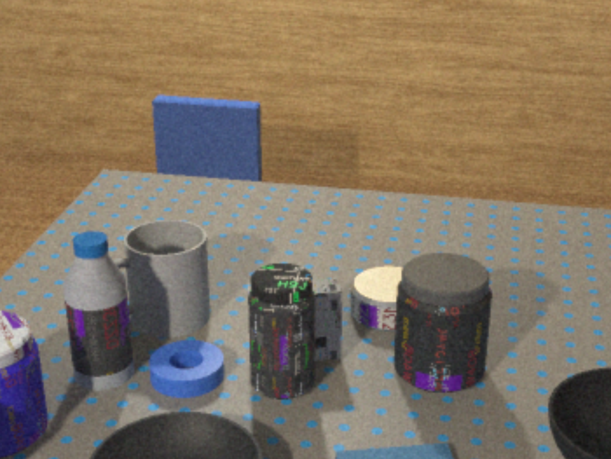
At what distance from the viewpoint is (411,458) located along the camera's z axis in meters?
0.871

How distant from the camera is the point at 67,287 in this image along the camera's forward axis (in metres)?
0.943

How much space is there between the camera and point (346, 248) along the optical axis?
123.4 centimetres

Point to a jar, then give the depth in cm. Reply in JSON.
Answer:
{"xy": [281, 330], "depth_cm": 92.1}

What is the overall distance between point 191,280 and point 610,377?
41.4cm

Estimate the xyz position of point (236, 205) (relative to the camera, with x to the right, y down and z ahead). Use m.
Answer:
(-0.088, -0.031, 1.345)

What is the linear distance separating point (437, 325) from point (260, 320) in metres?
0.158

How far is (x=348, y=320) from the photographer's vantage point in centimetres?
108.7

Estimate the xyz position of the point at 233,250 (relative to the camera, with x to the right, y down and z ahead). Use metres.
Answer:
(-0.085, 0.025, 1.231)

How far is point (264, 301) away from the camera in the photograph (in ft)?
3.003

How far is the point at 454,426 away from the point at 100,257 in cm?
35.0

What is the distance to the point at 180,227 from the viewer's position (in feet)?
3.577

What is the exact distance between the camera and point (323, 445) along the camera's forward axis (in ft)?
2.950

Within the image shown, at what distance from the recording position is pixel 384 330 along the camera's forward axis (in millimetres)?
1065
